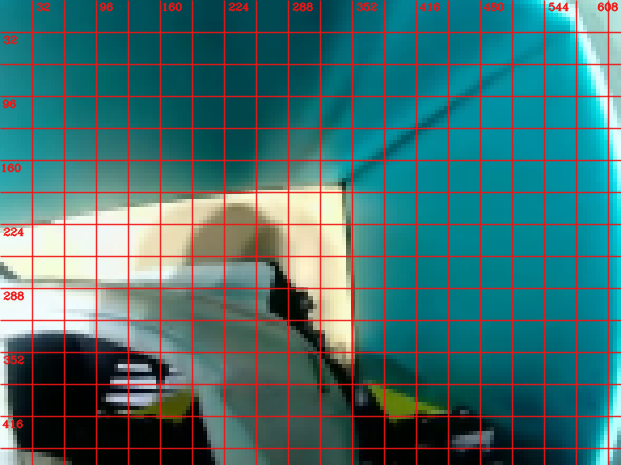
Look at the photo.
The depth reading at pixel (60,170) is 8 cm.
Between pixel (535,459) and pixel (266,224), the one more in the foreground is pixel (535,459).
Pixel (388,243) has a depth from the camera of 13 cm.
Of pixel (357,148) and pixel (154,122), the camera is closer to pixel (154,122).
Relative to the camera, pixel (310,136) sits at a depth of 10 cm.
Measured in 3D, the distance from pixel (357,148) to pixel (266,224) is 6 cm.
